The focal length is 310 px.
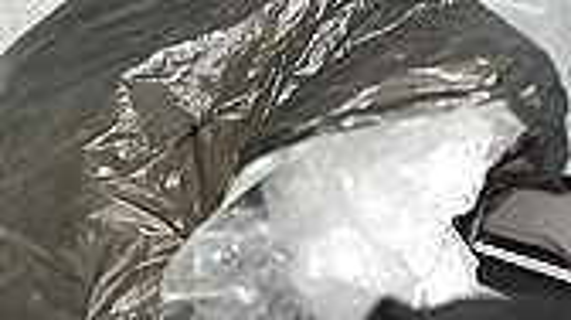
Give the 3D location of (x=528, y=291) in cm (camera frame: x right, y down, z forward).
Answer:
(19.7, 10.6, 24.9)

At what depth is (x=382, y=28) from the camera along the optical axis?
131 millimetres

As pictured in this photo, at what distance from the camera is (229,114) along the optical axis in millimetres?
140

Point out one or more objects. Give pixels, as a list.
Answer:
- big brown trash bag (52, 127)

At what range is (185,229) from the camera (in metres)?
0.132

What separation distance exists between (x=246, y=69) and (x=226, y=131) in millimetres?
29

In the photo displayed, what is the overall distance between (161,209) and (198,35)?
78 millimetres

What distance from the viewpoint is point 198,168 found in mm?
137

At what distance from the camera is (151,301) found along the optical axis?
0.404ft

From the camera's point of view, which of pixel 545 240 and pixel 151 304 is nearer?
pixel 151 304

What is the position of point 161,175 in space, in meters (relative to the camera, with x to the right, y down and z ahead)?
(-0.054, 0.007, 0.133)

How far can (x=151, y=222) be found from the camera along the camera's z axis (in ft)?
0.429

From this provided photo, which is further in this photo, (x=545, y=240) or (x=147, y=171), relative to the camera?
(x=545, y=240)

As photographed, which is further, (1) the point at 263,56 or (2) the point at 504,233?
(2) the point at 504,233

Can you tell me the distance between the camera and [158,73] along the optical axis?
0.130 meters

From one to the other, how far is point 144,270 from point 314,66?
4.43 inches

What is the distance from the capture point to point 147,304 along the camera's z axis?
12.3 cm
